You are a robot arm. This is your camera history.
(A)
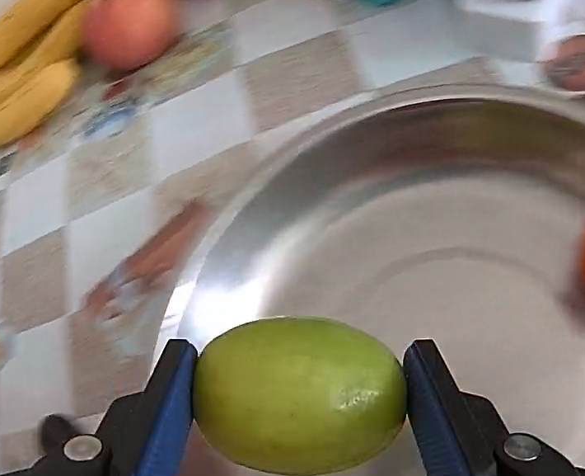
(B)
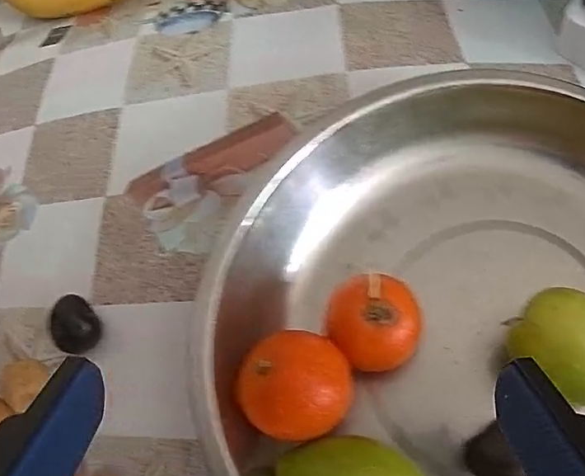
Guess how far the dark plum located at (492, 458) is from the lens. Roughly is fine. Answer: 154 mm
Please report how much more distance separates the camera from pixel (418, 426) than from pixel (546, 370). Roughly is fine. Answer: 30 mm
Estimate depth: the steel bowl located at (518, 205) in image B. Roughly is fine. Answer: 214 mm
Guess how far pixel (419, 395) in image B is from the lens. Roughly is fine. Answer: 188 mm
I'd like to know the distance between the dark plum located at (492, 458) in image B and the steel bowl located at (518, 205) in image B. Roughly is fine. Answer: 114 mm
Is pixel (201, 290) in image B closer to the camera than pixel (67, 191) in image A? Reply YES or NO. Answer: YES
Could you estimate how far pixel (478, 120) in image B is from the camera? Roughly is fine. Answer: 218 mm
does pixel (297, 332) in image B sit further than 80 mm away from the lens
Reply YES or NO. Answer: YES
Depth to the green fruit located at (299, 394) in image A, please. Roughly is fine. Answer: 105 mm
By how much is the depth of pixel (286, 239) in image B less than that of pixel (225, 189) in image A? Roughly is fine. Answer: 50 mm
